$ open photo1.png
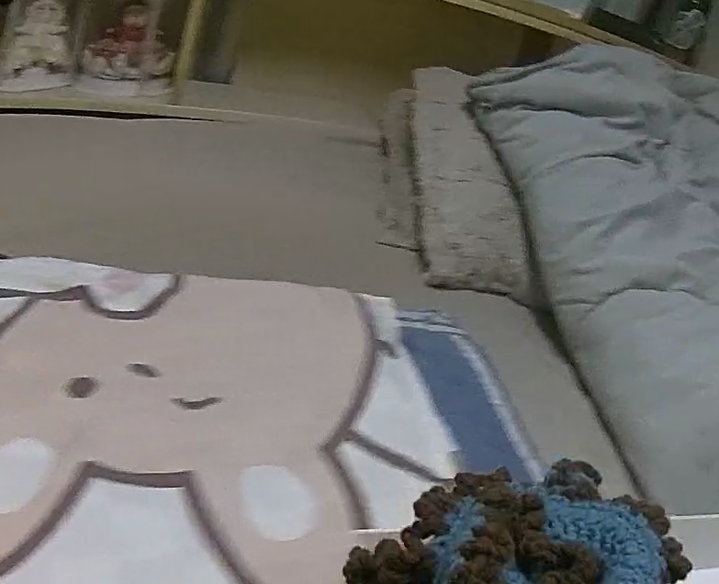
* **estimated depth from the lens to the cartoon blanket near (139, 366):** 49.5 centimetres
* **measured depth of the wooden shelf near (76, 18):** 105.4 centimetres
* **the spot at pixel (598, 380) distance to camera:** 60.6 centimetres
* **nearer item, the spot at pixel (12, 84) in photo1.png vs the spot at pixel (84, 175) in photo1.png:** the spot at pixel (84, 175) in photo1.png
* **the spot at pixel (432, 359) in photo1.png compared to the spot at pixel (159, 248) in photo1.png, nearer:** the spot at pixel (432, 359) in photo1.png
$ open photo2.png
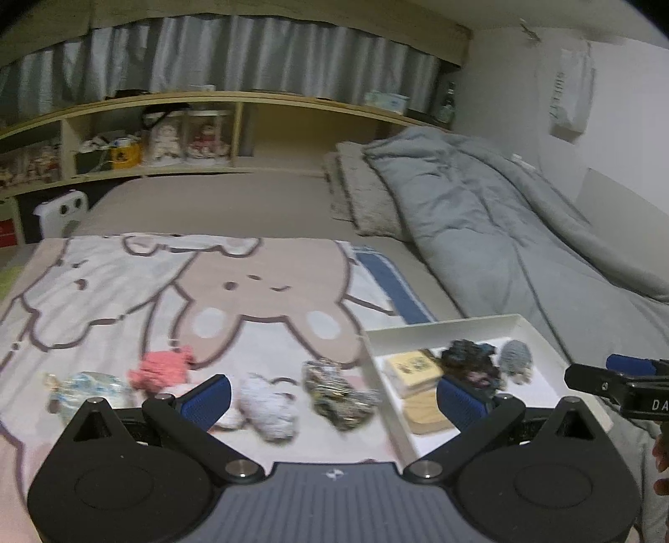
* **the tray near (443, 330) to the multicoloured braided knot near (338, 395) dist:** 20.3 centimetres
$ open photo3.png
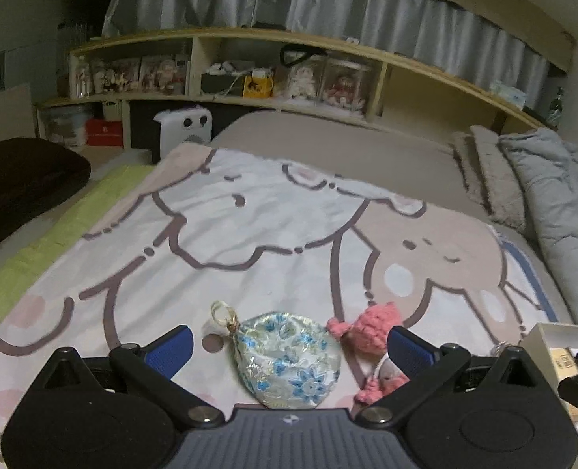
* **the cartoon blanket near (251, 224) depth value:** 41.2 centimetres
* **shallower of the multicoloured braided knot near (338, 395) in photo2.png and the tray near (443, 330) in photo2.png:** the multicoloured braided knot
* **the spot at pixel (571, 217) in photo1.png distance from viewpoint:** 69.9 centimetres
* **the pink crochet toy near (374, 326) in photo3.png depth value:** 24.9 centimetres
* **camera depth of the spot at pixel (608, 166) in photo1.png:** 73.5 centimetres
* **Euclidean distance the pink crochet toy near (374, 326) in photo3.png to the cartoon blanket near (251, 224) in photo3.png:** 22.9 centimetres
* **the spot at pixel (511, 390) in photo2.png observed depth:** 40.5 centimetres
